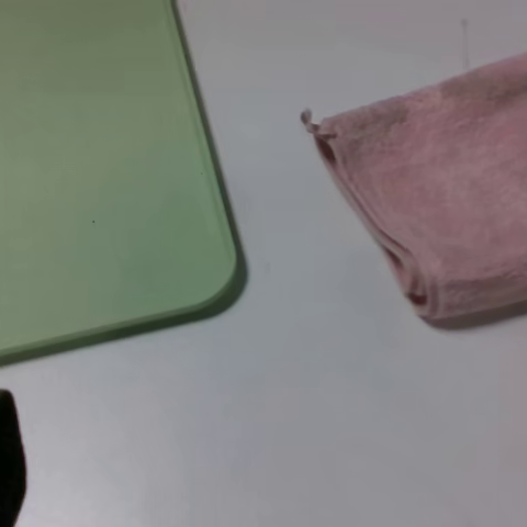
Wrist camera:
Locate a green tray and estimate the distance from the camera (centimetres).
column 47, row 165, 47 cm
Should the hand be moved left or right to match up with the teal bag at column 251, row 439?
I can't see the teal bag here.
